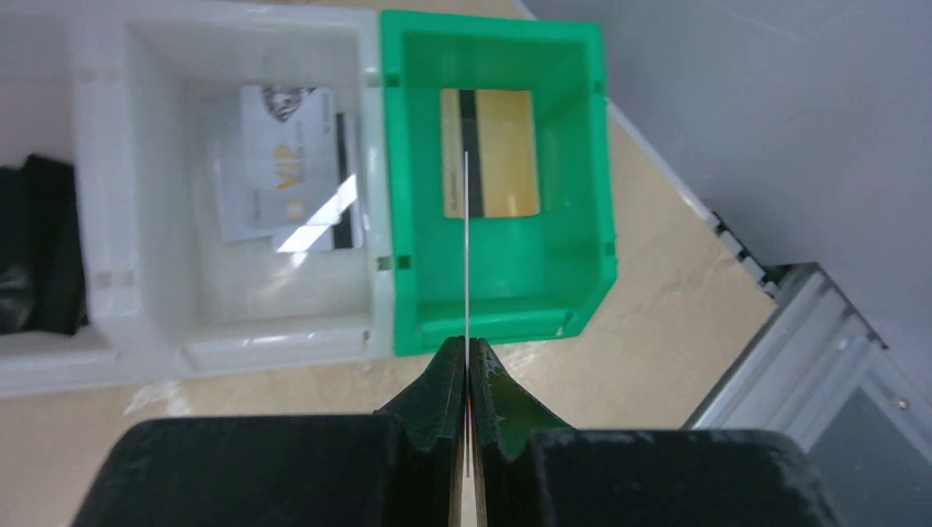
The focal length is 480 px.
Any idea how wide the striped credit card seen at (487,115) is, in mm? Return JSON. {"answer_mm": 64}
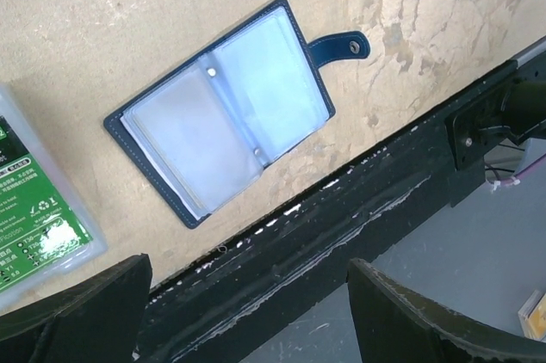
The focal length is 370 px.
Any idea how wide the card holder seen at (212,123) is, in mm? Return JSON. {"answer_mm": 99}
